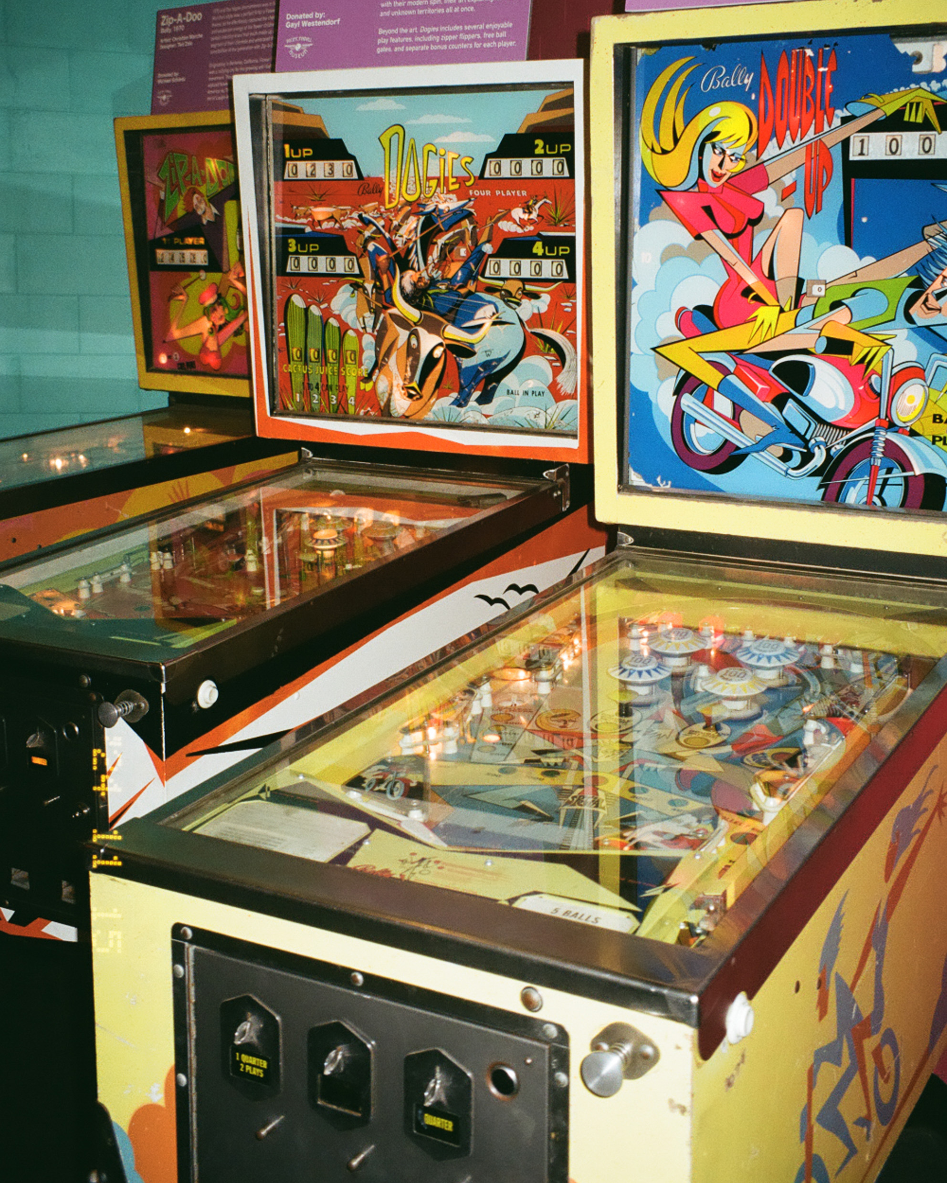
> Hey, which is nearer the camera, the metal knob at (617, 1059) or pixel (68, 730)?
metal knob at (617, 1059)
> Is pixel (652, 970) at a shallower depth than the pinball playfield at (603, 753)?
yes
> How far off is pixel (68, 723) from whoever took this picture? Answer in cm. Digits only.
213.1
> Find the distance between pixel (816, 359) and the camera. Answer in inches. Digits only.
84.4
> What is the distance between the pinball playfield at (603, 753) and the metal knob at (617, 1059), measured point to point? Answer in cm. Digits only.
43.2
